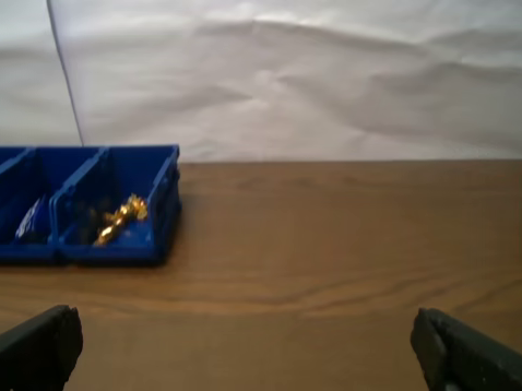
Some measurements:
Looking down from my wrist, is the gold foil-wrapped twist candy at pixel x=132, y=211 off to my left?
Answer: yep
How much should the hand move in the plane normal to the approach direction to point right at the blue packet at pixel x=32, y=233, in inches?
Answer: left 9.8in; down 5.8in
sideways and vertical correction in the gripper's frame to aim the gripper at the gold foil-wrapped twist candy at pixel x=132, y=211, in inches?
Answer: left 6.3in; down 6.3in
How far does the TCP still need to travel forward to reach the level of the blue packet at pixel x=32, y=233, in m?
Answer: 0.256m
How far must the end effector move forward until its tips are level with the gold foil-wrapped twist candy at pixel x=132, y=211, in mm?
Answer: 326mm
